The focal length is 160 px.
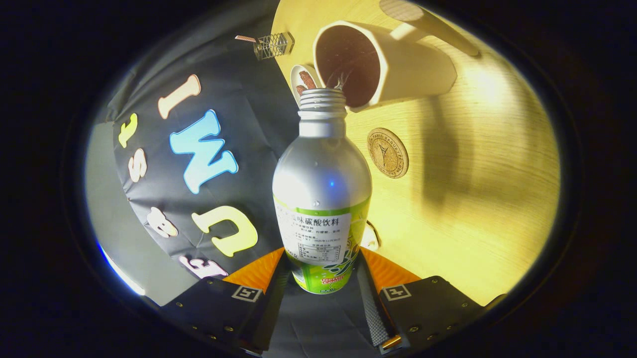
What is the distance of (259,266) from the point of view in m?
0.10

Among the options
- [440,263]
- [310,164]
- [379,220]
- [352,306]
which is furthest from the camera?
[352,306]

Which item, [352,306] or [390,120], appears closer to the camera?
[390,120]

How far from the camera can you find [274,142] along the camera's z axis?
621mm

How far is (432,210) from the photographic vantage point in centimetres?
20.6

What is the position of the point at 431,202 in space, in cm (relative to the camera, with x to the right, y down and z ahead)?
(15.7, 2.8, 20.1)

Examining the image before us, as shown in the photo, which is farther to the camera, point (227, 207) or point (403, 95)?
point (227, 207)

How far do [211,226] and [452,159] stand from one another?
0.91 m

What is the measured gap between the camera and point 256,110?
22.22 inches

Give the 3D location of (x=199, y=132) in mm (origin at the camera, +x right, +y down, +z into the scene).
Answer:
(-546, -267, 527)

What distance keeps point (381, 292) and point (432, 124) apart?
0.602 feet

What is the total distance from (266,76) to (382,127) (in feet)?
2.08

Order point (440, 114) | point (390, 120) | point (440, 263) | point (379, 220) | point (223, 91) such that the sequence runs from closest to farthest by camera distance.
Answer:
1. point (440, 114)
2. point (390, 120)
3. point (440, 263)
4. point (379, 220)
5. point (223, 91)

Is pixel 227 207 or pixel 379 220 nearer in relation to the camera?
pixel 379 220

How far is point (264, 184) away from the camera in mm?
657

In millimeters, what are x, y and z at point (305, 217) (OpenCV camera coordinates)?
(-10, 19, 82)

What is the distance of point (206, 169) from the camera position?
58.1 cm

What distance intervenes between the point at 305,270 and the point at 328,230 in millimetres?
55

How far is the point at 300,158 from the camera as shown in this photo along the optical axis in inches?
3.14

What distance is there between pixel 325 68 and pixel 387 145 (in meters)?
0.16

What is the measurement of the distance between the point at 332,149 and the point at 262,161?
2.014ft

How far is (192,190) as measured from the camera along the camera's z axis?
58.5 cm

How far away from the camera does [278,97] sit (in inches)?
22.37
